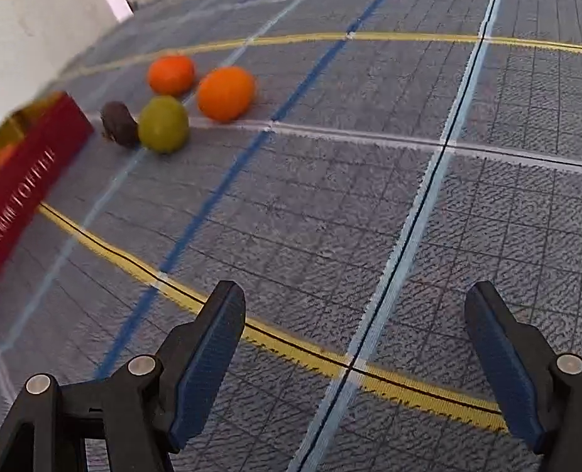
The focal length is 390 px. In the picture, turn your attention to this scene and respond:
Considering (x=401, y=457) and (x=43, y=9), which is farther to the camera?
(x=43, y=9)

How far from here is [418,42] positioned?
0.230 m

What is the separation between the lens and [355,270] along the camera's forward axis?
0.148 metres

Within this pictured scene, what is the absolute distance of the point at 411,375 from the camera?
117 millimetres

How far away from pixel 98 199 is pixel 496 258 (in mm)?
249

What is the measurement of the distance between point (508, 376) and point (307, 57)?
25.5cm

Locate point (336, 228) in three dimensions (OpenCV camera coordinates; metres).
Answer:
(0.019, -0.003, 0.164)

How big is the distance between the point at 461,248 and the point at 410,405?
6.1cm

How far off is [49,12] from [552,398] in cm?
207.9

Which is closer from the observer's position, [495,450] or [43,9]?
[495,450]

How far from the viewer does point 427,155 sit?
0.550 ft

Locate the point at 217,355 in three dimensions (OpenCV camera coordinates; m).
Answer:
(-0.020, 0.032, 0.098)

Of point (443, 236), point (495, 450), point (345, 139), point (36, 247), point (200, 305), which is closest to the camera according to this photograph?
point (495, 450)

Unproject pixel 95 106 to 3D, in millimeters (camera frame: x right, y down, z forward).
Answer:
(-228, -136, 383)

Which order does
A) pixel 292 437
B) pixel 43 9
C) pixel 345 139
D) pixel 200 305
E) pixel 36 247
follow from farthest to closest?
1. pixel 43 9
2. pixel 36 247
3. pixel 345 139
4. pixel 200 305
5. pixel 292 437

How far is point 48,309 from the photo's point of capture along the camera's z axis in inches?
8.09

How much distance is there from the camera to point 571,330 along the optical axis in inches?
3.95

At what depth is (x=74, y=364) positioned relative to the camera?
0.171 metres

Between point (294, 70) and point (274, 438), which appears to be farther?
point (294, 70)

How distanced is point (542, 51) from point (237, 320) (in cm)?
22.9

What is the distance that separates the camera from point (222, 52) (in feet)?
1.090

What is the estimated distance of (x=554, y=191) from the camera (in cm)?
13.1

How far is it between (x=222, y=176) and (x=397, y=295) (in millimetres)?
122
